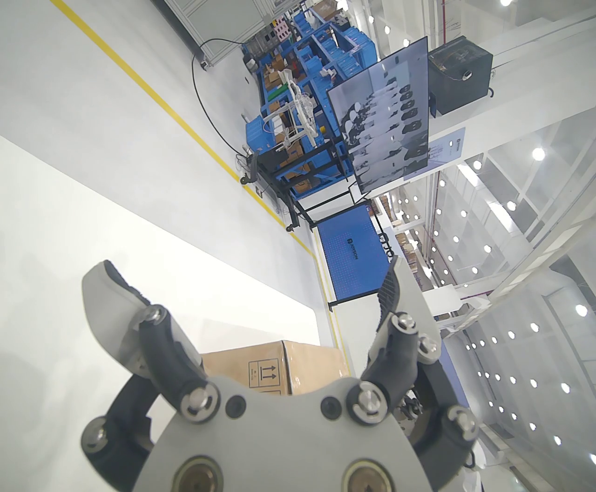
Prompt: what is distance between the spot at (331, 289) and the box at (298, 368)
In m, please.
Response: 3.26 m.

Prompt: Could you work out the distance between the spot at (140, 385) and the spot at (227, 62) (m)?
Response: 4.42 m.

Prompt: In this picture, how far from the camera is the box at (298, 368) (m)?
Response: 0.31 m.

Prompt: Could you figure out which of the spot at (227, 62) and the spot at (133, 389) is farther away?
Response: The spot at (227, 62).

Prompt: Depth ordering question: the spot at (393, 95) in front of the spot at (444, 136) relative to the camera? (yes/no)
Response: Yes.

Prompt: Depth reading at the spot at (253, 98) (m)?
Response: 3.84 m.

